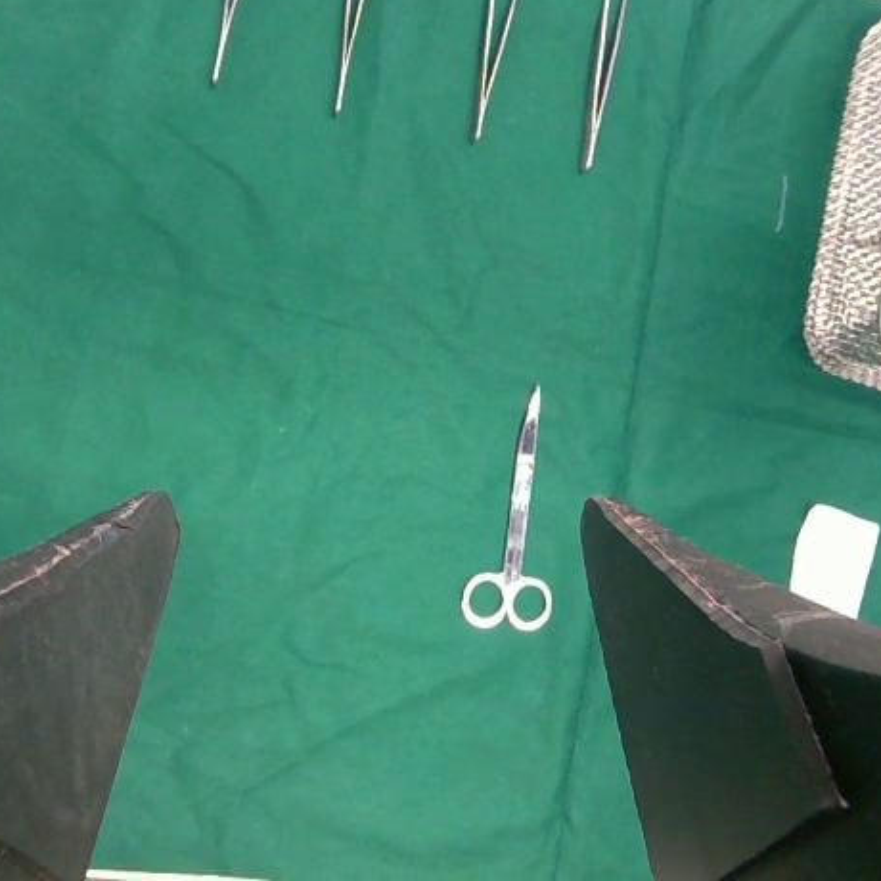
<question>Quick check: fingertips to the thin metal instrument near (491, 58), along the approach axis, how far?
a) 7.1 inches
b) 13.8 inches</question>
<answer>b) 13.8 inches</answer>
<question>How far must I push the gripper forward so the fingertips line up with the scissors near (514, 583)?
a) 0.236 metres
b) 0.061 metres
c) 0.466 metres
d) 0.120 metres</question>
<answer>d) 0.120 metres</answer>
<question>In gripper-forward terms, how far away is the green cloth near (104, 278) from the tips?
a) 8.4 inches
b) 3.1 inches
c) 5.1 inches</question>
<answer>a) 8.4 inches</answer>
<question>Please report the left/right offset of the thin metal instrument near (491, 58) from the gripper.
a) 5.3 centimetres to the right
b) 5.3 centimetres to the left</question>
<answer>a) 5.3 centimetres to the right</answer>
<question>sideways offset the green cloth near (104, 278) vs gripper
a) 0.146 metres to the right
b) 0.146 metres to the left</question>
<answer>b) 0.146 metres to the left</answer>
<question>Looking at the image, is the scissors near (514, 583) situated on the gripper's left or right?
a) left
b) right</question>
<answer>b) right</answer>
